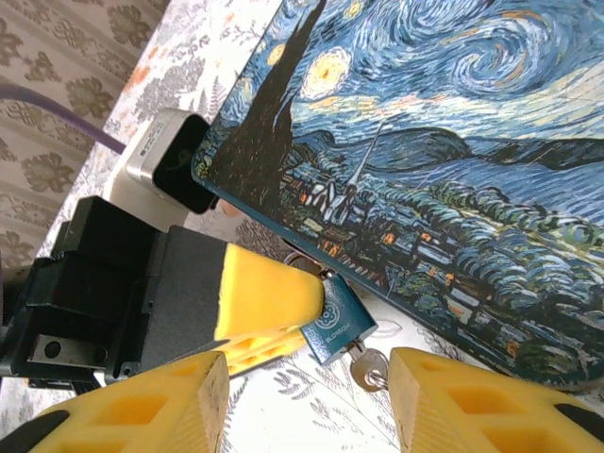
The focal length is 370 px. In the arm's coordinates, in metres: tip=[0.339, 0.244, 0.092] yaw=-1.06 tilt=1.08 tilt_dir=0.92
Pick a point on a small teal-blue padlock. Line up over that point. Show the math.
Small teal-blue padlock: pixel (342, 319)
Going straight down, the gripper lands at: (318, 368)
Offset right in the picture ≈ -0.009 m, after correcting for the viewing angle (in raw pixels, the point is right of the landing spot)
Offset up in the picture ≈ 0.020 m
Picture right, in the arm's axes = (cos(yaw), sin(yaw)) = (cos(-1.06), sin(-1.06)) = (0.489, -0.872)
Picture up, in the arm's axes = (-sin(yaw), cos(yaw)) = (0.872, 0.489)
Move = offset right · picture right + offset up · picture up = -0.009 · (0.489, -0.872) + 0.020 · (0.872, 0.489) = (0.013, 0.018) m
Target = tip + move = (0.339, 0.244) + (0.013, 0.018) = (0.352, 0.262) m
Length of the move = √(0.013² + 0.018²) = 0.022 m
Lined up before the move (within 0.02 m)? 0.022 ≥ 0.02, so no
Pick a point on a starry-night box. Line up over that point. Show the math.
Starry-night box: pixel (453, 142)
Going straight down, the gripper lands at: (318, 368)
Offset right in the picture ≈ 0.046 m
Offset up in the picture ≈ 0.050 m
Picture right, in the arm's axes = (cos(yaw), sin(yaw)) = (cos(-1.06), sin(-1.06)) = (0.489, -0.872)
Picture up, in the arm's axes = (-sin(yaw), cos(yaw)) = (0.872, 0.489)
Move = offset right · picture right + offset up · picture up = 0.046 · (0.489, -0.872) + 0.050 · (0.872, 0.489) = (0.066, -0.016) m
Target = tip + move = (0.339, 0.244) + (0.066, -0.016) = (0.405, 0.228) m
Length of the move = √(0.066² + (-0.016)²) = 0.068 m
Lined up before the move (within 0.02 m)? 0.068 ≥ 0.02, so no
